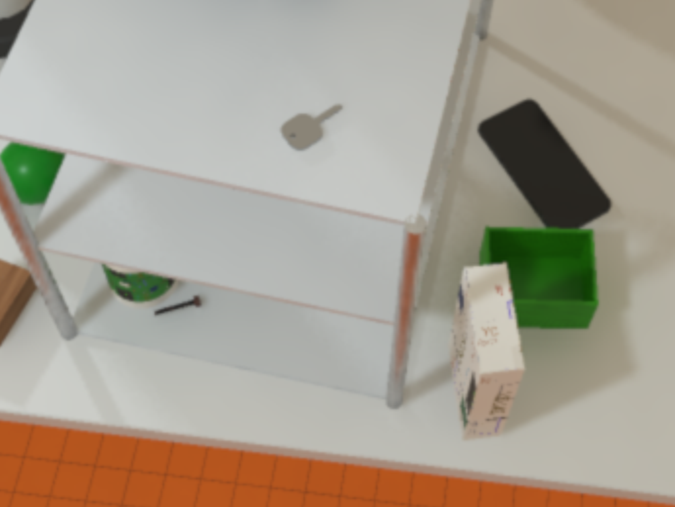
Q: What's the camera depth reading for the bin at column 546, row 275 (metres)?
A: 1.28
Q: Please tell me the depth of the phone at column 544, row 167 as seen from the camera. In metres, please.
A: 1.33
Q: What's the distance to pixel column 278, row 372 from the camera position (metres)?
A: 1.23
